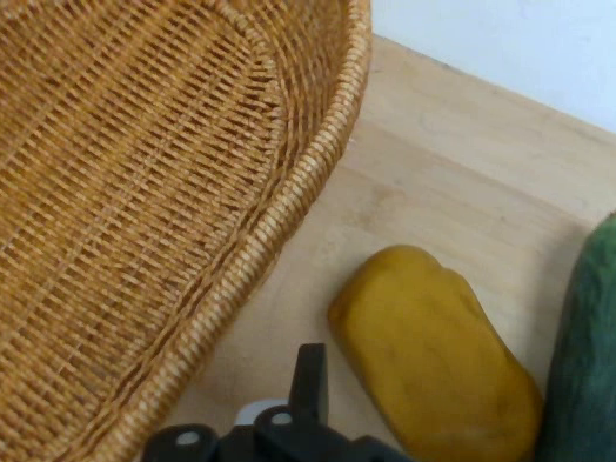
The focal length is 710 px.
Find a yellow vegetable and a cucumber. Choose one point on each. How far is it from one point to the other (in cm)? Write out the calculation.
Yellow vegetable: at (461, 404), depth ~ 23.3 cm
Cucumber: at (596, 428), depth ~ 23.5 cm
Difference in the image plane ~ 4.5 cm
Depth difference = 23.5 - 23.3 = 0.2 cm
Straight-line distance = sqrt(difference in the image plane**2 + depth difference**2) = sqrt(4.5**2 + 0.2**2) = 4.5 cm
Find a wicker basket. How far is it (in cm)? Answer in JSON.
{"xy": [168, 135], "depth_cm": 32.4}
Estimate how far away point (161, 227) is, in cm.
30.9
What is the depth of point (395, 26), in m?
0.345
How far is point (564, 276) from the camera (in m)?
0.298
